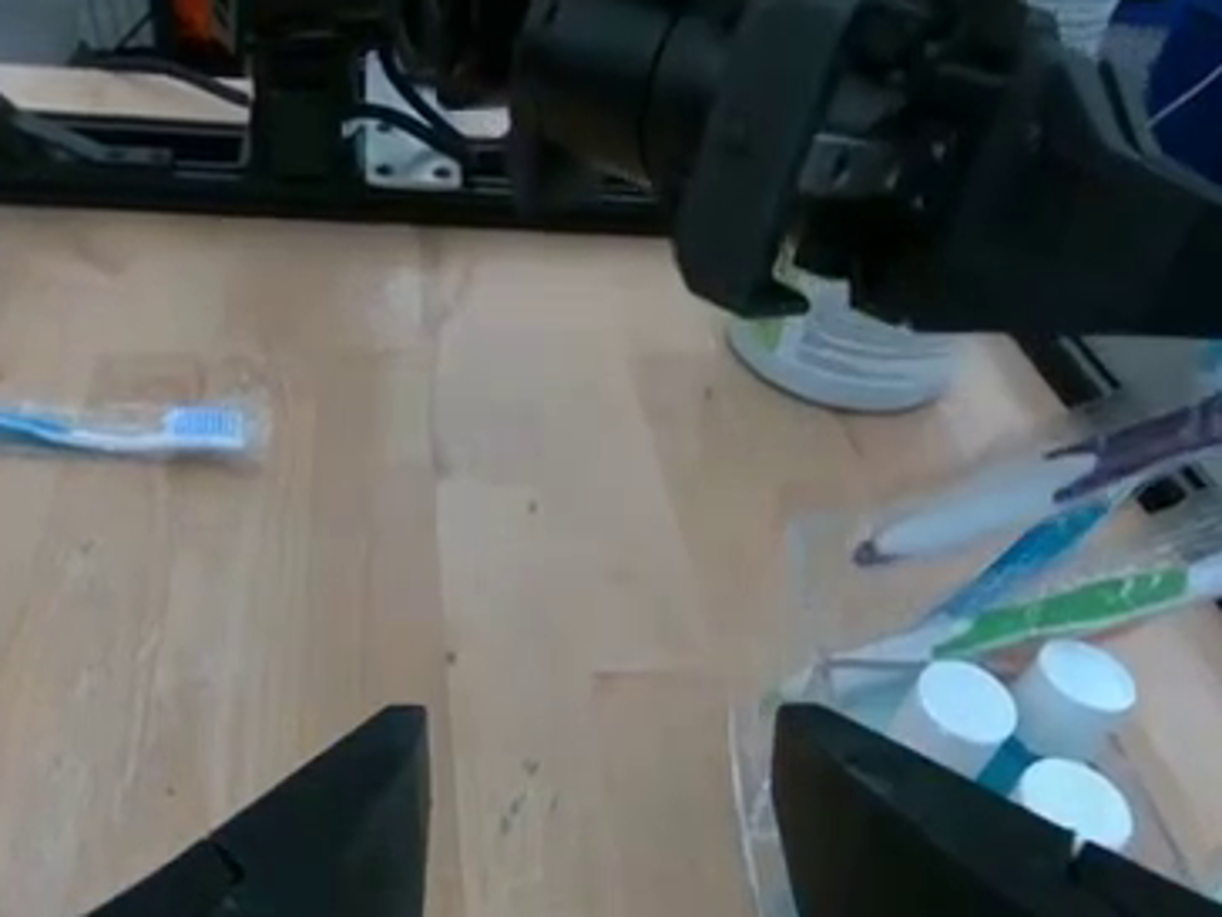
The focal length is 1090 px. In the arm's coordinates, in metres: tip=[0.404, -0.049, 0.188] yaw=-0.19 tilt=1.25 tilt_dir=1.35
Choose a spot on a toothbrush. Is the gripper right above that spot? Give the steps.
Toothbrush: pixel (203, 431)
Going straight down, the gripper lands: below the image
Error right in the image ≈ -0.110 m
Error up in the image ≈ 0.283 m
Image right, in the arm's axes = (cos(yaw), sin(yaw)) = (cos(-0.19), sin(-0.19)) = (0.982, -0.189)
Image up, in the arm's axes = (-sin(yaw), cos(yaw)) = (0.189, 0.982)
Move = error right × image right + error up × image up = -0.110 × (0.982, -0.189) + 0.283 × (0.189, 0.982) = (-0.055, 0.299) m
Target = tip + move = (0.404, -0.049) + (-0.055, 0.299) = (0.349, 0.250) m
Distance to move = √((-0.055)² + 0.299²) = 0.304 m
Lined up (within 0.02 m)? 0.304 ≥ 0.02, so no
